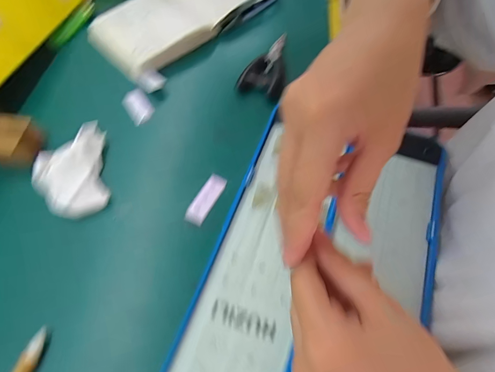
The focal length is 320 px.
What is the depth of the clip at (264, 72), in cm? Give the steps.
Opposite edges: (275, 40), (275, 102)
Real span ≈ 7.4 cm
Apparent span = 102 − 40 = 62 px
Depth = focal length × real span ÷ apparent span = 320 × 7.4 ÷ 62 = 38.2 cm
